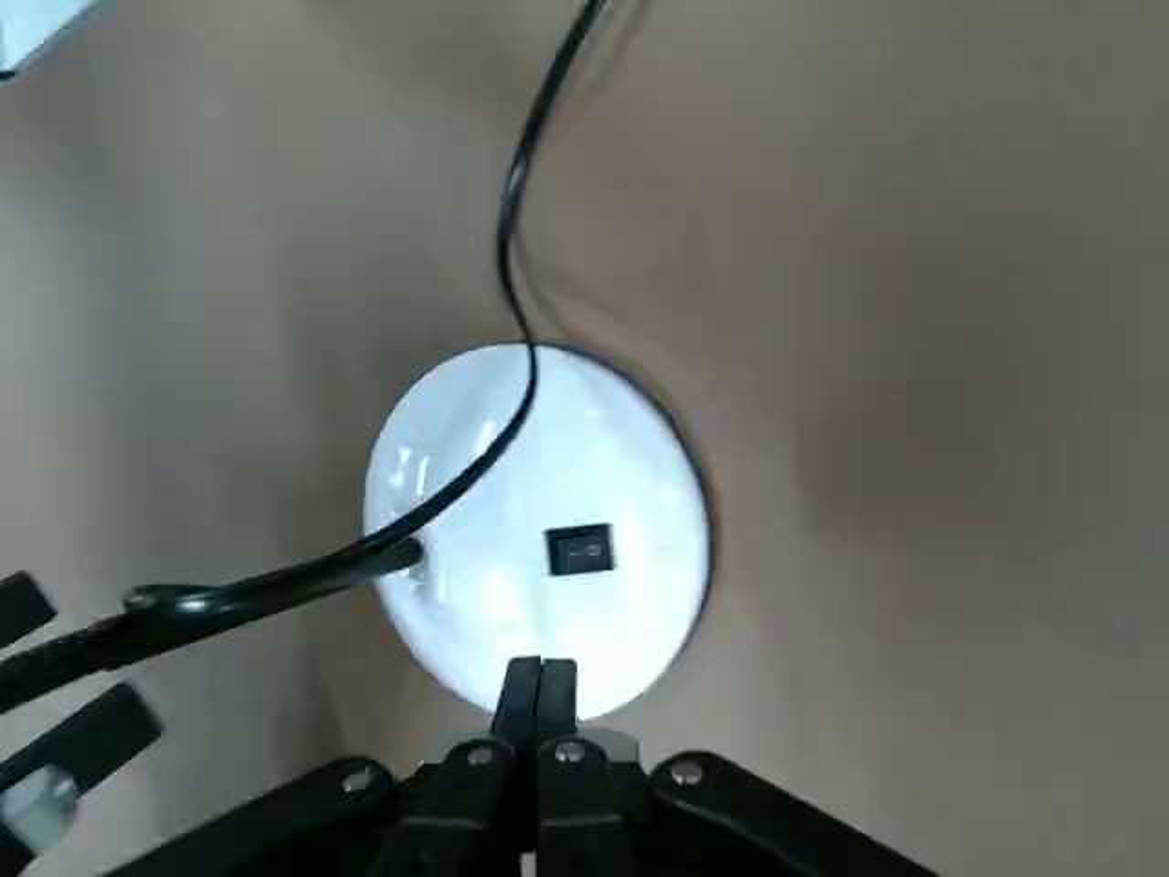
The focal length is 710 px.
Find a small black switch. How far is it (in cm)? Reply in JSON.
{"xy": [578, 549], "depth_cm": 24.5}
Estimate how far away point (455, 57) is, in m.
0.263
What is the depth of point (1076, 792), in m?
0.199
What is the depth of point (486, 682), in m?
0.267
